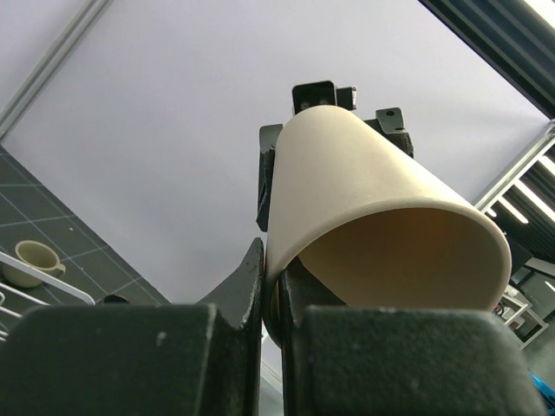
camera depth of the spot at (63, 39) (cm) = 82.5
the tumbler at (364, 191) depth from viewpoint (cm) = 9.9
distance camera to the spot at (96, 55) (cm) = 84.2
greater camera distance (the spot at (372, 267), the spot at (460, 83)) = spot at (460, 83)
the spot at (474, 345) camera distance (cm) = 3.3
